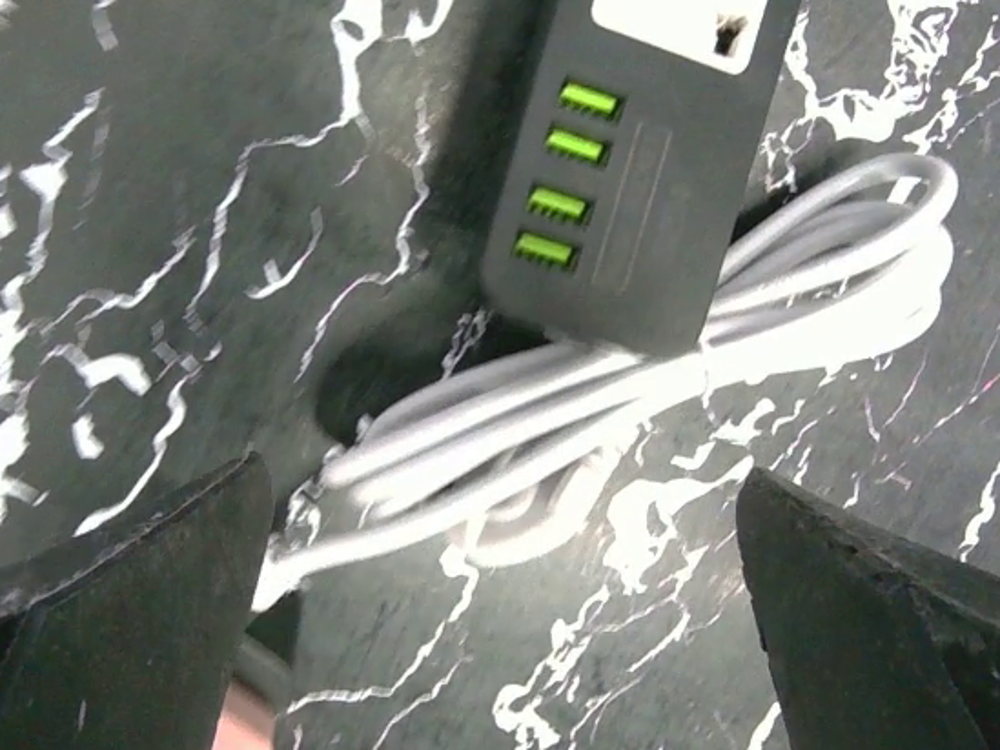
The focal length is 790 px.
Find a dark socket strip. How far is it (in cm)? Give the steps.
Location: (645, 135)
Edge pixels: (527, 89), (752, 154)
Size in the image = √((752 - 527)² + (154 - 89)²) = 234 px
Actual size ≈ 4.9 cm
Depth = focal length · actual size / size in the image = 790 · 4.9 / 234 = 16.5 cm
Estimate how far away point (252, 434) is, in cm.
21.8
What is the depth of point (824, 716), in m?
0.107
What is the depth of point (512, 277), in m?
0.163
